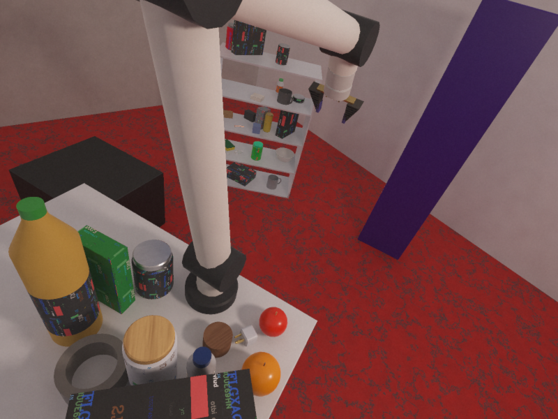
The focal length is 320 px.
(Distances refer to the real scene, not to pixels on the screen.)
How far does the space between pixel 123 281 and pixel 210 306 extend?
17.6 cm

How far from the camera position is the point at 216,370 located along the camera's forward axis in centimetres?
61.8

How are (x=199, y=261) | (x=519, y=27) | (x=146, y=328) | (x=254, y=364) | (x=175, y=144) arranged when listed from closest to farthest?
(x=175, y=144)
(x=146, y=328)
(x=254, y=364)
(x=199, y=261)
(x=519, y=27)

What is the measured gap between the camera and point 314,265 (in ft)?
6.998

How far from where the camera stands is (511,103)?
2167mm

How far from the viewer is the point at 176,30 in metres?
0.283

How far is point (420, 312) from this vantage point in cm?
201.7

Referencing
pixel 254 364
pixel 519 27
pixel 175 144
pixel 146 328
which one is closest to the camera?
pixel 175 144

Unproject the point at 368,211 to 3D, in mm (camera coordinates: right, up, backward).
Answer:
(742, -14, -2692)

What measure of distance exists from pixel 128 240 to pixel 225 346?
1.226 ft

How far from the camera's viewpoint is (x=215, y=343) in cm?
62.0

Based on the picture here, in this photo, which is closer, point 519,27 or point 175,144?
point 175,144

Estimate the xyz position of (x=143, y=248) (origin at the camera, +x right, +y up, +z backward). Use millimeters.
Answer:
(-274, -80, -656)

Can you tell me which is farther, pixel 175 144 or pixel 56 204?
pixel 56 204

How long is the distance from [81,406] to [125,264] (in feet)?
0.799

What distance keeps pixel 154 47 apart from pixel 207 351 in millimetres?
452

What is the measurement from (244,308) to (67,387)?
34.1 cm

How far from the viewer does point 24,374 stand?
0.551m

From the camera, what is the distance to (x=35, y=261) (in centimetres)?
44.6

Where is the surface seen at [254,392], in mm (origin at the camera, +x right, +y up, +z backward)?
(-42, -319, -567)

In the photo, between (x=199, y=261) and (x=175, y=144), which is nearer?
(x=175, y=144)

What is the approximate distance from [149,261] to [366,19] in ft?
2.108

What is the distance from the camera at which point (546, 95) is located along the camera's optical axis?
2024mm
